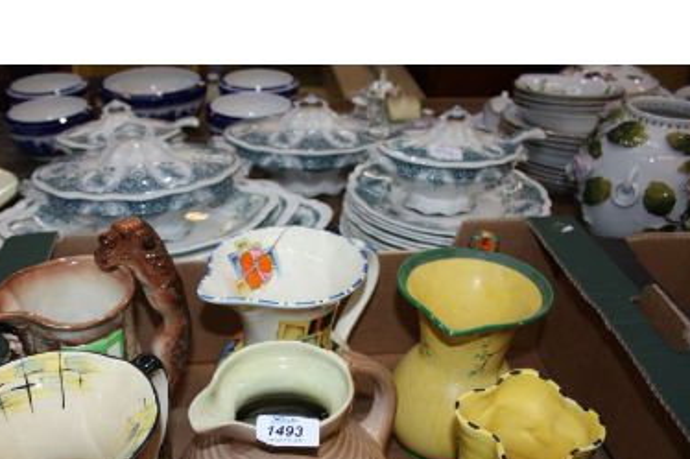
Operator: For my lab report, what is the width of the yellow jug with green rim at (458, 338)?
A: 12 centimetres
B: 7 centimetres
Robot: A
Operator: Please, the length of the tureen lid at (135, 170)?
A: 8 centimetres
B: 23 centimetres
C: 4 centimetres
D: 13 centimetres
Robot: B
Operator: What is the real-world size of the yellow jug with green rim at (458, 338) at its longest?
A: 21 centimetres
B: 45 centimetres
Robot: A
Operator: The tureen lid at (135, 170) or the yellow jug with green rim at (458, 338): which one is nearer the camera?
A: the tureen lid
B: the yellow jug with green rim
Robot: B
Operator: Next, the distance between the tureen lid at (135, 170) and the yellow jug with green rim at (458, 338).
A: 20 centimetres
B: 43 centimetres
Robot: B
